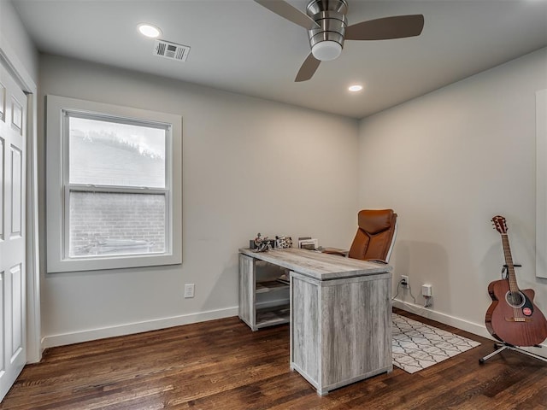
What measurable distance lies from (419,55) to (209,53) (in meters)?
1.76

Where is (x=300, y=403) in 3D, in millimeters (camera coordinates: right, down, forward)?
(161, 1191, 1737)

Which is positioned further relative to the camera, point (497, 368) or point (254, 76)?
point (254, 76)

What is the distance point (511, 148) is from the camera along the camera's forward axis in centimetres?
253

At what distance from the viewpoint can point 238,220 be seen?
3.25 metres

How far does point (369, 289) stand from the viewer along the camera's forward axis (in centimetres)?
198

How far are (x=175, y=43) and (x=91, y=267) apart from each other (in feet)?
6.68

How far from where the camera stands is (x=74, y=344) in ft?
8.23

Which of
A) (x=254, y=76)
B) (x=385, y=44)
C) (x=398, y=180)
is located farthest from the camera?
(x=398, y=180)

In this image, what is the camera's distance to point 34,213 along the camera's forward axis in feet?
7.19

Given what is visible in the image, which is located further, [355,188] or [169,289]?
[355,188]

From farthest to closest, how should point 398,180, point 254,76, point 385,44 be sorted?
point 398,180
point 254,76
point 385,44

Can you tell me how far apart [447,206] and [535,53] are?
1.46 metres

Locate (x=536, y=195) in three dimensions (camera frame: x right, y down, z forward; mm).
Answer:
(2129, -80, 2348)

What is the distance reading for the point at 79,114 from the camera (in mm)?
2605

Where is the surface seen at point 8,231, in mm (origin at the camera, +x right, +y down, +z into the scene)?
(-1694, 167, 1855)

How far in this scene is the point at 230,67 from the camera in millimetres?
2686

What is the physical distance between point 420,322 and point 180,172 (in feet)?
9.65

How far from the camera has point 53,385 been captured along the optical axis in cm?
192

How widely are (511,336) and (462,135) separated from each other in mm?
1831

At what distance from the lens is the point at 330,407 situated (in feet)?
5.58

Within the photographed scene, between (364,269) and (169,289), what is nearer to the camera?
(364,269)

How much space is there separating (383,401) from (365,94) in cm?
289
